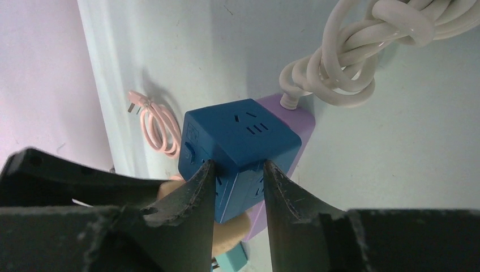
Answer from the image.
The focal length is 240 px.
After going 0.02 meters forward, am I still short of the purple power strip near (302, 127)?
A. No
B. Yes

B

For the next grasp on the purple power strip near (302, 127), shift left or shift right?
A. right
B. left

A

